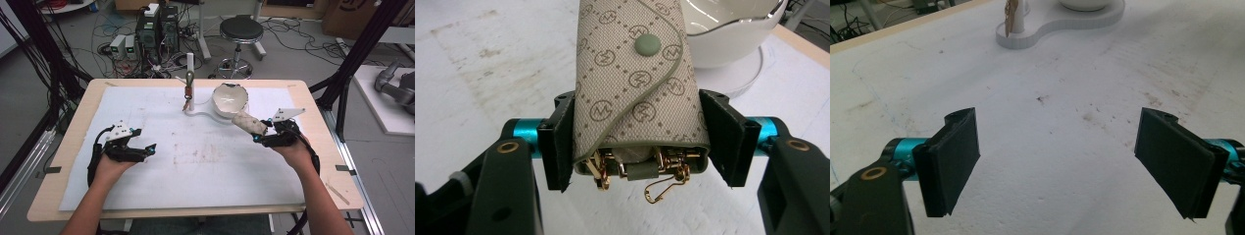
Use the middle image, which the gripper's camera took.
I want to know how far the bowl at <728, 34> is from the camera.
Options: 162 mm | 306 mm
162 mm
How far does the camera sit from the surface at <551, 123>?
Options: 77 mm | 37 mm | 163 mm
77 mm
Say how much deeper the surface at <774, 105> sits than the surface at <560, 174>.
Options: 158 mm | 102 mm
158 mm
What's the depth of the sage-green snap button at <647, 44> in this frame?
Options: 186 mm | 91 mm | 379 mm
91 mm
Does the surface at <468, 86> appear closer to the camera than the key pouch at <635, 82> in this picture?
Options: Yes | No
No
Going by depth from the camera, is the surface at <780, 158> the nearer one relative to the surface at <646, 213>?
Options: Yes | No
Yes
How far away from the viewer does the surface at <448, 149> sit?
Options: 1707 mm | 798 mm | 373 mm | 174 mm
174 mm
